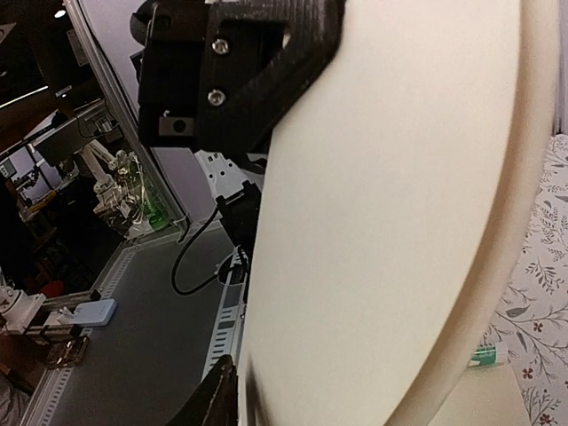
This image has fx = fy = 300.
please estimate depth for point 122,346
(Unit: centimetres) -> 47.1 cm
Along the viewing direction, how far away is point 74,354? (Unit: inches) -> 18.6 in
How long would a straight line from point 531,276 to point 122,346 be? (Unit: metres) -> 0.675 m
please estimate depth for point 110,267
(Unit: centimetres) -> 74.8 cm
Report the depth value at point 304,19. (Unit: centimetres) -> 6.3 cm
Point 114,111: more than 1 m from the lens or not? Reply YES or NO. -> NO
